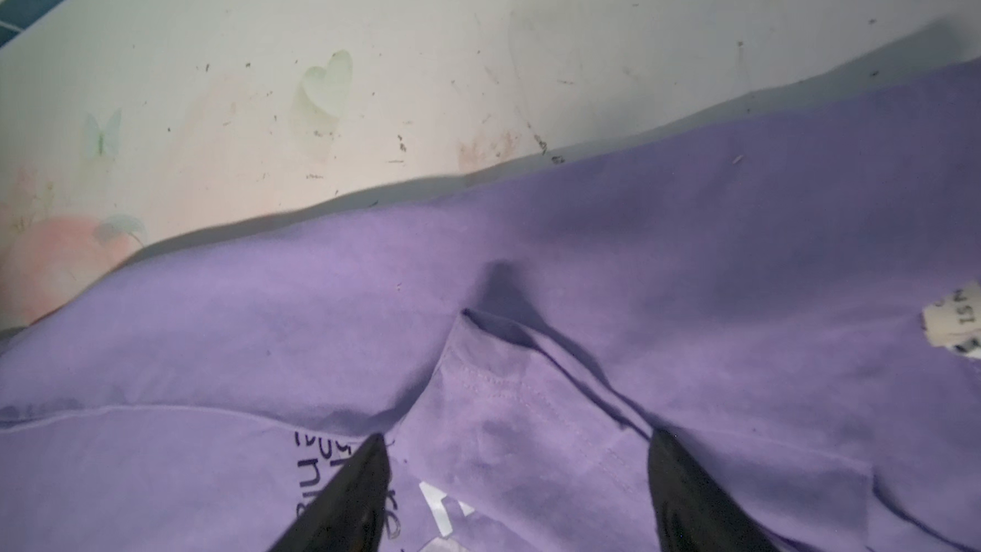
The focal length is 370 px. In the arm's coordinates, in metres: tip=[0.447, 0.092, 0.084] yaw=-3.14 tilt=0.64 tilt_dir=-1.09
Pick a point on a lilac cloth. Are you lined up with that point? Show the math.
Lilac cloth: pixel (686, 289)
Spot straight below the gripper: (558, 381)
Gap right in the picture ≈ 0.050 m
Gap up in the picture ≈ 0.036 m
Picture right, in the arm's axes = (cos(yaw), sin(yaw)) = (cos(-3.14), sin(-3.14)) = (-1.000, -0.002)
Picture up, in the arm's axes = (-sin(yaw), cos(yaw)) = (0.002, -1.000)
Move = gap right · picture right + gap up · picture up = 0.050 · (-1.000, -0.002) + 0.036 · (0.002, -1.000) = (-0.050, -0.036) m
Target = tip + move = (0.447, 0.092) + (-0.050, -0.036) = (0.397, 0.056) m
Length of the move = √((-0.050)² + (-0.036)²) = 0.062 m
Lined up (within 0.02 m)? 0.062 ≥ 0.02, so no
